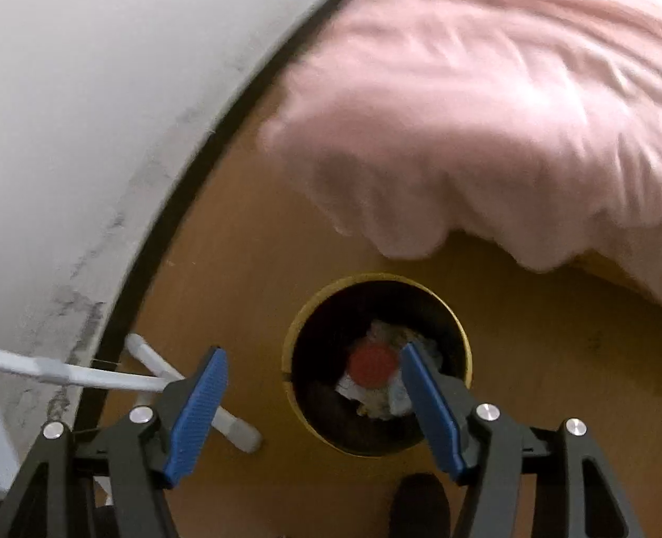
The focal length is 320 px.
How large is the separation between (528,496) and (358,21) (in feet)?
2.900

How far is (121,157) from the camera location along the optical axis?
2.234 ft

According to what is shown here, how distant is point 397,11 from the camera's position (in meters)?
0.361

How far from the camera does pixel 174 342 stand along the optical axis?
0.786 meters

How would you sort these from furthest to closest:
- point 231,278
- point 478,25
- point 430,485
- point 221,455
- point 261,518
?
point 231,278
point 221,455
point 261,518
point 430,485
point 478,25

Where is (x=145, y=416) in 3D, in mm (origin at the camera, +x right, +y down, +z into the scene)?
(-49, 39, 68)

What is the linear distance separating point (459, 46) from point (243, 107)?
841mm

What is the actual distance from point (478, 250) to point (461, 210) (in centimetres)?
35.1

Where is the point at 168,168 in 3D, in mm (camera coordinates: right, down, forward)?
(-473, -296, 828)

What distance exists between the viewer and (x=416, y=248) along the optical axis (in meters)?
0.413

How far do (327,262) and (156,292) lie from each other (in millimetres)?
540

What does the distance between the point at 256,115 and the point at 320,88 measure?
2.584ft

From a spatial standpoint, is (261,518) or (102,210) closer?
(261,518)

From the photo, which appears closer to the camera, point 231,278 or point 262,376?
point 262,376

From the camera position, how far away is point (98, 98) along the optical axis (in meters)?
0.551

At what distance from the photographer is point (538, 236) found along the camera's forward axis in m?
0.296

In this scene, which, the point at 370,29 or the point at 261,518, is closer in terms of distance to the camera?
the point at 370,29

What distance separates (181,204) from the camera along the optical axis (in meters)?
0.896

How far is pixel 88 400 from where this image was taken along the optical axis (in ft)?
2.479

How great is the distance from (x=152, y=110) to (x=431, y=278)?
0.827m

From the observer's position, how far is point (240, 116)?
0.970 metres

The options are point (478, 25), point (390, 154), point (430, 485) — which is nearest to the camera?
point (390, 154)

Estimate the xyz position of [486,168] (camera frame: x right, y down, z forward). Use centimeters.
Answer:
(13.6, -8.8, 24.9)
